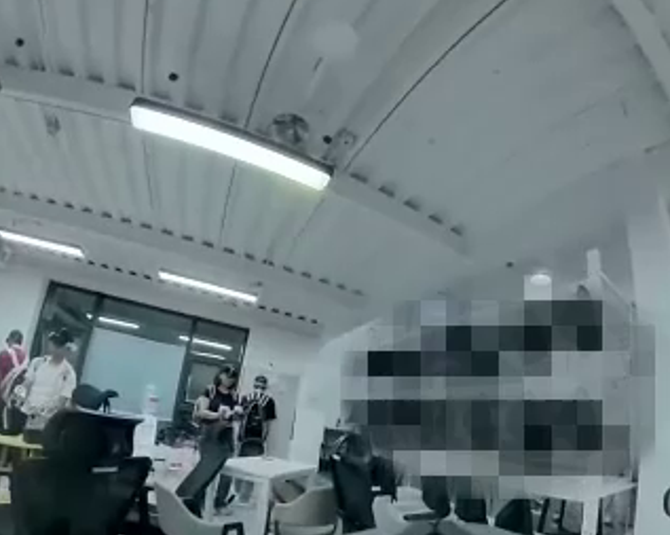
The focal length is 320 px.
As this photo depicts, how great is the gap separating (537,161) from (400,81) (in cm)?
98.3

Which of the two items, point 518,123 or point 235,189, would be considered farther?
point 235,189

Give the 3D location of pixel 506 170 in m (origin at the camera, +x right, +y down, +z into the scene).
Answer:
(1.091, -0.713, 1.989)

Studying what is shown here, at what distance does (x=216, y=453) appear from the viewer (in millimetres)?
1843

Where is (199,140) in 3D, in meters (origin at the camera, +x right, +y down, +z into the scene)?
(-0.764, -0.724, 1.865)

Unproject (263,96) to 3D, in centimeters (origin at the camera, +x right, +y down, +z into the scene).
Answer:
(-45.8, -103.8, 199.9)

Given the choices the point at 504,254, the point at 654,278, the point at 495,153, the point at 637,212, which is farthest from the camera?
the point at 504,254

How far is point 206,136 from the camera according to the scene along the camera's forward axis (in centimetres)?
183.6

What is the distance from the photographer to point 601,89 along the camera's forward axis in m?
1.286

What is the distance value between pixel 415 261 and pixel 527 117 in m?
1.878

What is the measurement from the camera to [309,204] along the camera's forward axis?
2.870m

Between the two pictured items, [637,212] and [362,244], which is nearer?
[637,212]

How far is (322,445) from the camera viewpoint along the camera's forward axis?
4.738 m

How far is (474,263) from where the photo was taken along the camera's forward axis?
8.257ft

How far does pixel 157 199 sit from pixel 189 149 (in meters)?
0.906

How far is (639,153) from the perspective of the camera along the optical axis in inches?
56.63

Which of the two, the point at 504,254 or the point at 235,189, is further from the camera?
the point at 235,189

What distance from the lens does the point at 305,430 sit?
187.04 inches

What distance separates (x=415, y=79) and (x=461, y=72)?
0.244 meters

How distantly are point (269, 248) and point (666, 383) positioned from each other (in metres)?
3.645

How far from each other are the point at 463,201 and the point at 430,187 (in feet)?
0.958

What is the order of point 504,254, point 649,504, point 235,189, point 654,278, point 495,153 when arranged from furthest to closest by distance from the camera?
point 235,189 > point 504,254 > point 495,153 > point 654,278 > point 649,504

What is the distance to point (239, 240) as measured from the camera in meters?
3.633
